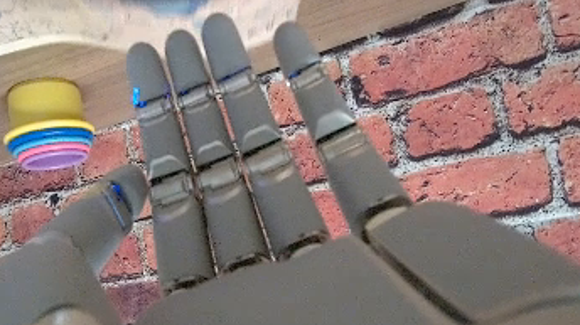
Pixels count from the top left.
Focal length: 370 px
(1) Distance between the surface at (462, 34) and the surface at (518, 194) please
[a] 16.4 cm
[b] 10.6 cm
Solution: a
(2) Please report the distance between the lens and the surface at (462, 34).
[a] 30.7 cm
[b] 71.4 cm
[c] 46.8 cm
[d] 20.1 cm
Solution: c
(3) From the camera, how far is the surface at (4, 59)?
[a] 16.7 cm
[b] 25.7 cm
Solution: b
(4) What is the Euclidean distance between the surface at (64, 164) and the surface at (71, 162)?
Solution: 0.7 cm
(5) Camera-to-surface at (548, 179) range?
[a] 67.3 cm
[b] 45.3 cm
Solution: b
(6) Depth of the surface at (457, 78) from the viewer?
[a] 32.5 cm
[b] 46.5 cm
[c] 22.7 cm
[d] 15.9 cm
Solution: b
